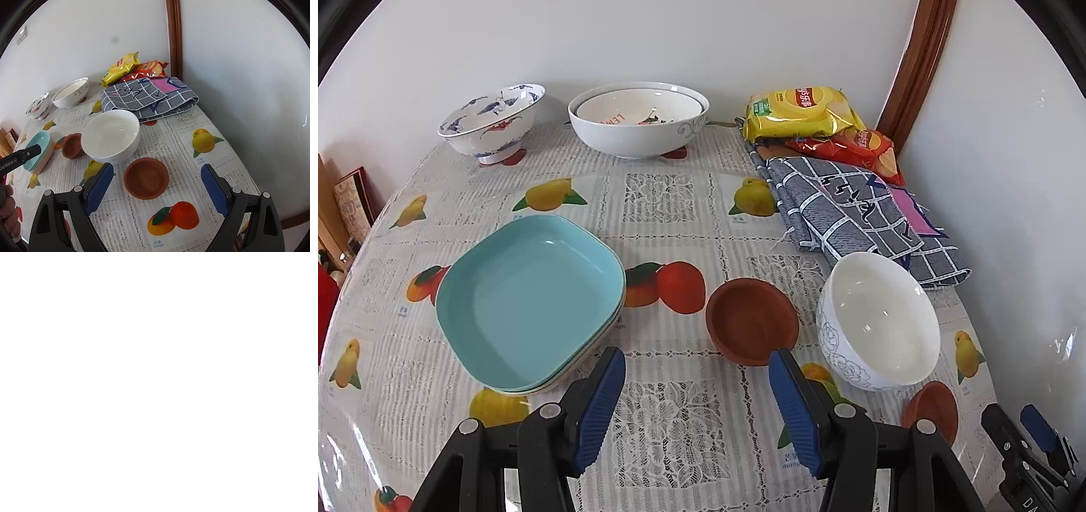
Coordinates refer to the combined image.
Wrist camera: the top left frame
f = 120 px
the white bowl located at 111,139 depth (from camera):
26 centimetres.
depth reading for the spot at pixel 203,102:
50 centimetres.
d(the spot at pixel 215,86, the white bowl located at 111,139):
39 centimetres.
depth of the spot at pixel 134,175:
19 centimetres.
